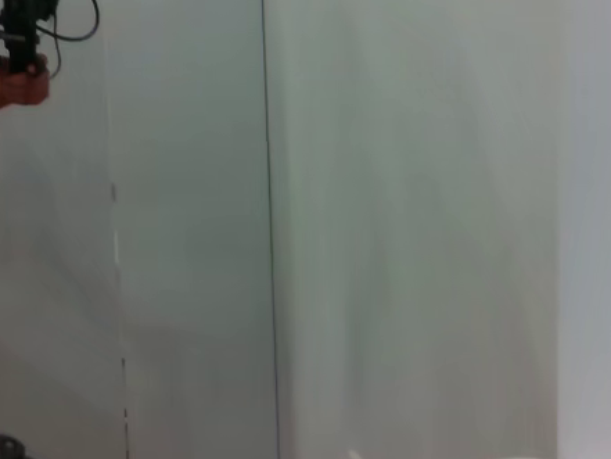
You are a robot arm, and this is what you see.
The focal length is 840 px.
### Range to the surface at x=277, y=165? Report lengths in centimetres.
163.5 cm

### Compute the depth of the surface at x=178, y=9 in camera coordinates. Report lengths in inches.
63.9 in

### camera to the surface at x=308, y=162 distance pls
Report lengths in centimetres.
148.5 cm

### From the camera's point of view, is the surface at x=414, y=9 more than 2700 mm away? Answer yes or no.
no

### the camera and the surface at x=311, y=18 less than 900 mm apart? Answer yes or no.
no

